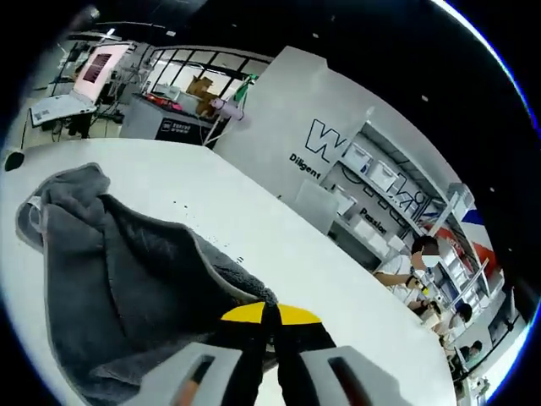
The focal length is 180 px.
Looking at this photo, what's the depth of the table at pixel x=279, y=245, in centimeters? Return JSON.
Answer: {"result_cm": 53.5}
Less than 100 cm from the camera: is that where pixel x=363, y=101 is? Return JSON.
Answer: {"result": false}
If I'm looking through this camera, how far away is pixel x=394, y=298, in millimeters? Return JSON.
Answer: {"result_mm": 717}
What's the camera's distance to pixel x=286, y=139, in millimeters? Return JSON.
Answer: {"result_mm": 2307}
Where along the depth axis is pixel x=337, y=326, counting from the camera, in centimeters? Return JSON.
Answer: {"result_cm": 35.8}
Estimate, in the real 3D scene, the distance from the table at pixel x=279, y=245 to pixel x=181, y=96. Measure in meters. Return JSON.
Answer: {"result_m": 2.613}
